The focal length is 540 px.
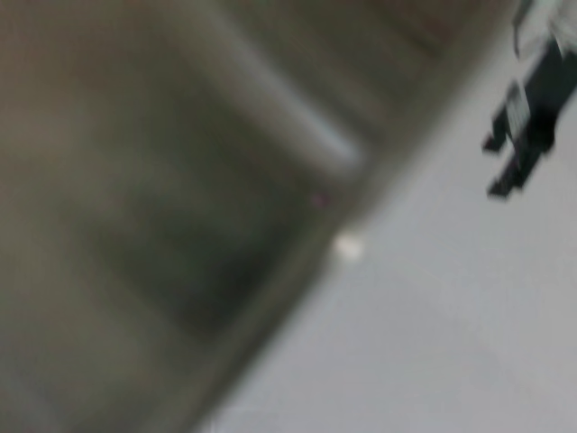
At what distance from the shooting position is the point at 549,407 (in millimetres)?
406

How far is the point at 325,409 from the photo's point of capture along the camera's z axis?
40.3 cm

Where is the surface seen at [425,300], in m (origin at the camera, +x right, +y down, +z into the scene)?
(0.098, 0.063, 0.412)

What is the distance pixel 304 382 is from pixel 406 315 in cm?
9.1

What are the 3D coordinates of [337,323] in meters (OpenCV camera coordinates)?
(0.032, 0.079, 0.410)

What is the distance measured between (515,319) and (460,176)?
115 millimetres

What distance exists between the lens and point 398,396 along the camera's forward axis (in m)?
0.41

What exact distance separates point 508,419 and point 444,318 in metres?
0.09

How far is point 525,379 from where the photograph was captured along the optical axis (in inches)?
16.05

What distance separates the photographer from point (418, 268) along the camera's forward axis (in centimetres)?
41.4

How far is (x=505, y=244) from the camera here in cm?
41.5

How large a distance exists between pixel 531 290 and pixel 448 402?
10.5 centimetres

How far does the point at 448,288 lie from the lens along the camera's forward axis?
413 millimetres

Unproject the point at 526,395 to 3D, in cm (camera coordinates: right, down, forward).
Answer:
(17.0, 13.1, 40.6)

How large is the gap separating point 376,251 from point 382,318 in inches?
2.00

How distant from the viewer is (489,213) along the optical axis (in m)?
0.42

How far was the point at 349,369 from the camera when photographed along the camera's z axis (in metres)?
0.41

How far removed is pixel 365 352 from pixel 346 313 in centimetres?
3.2
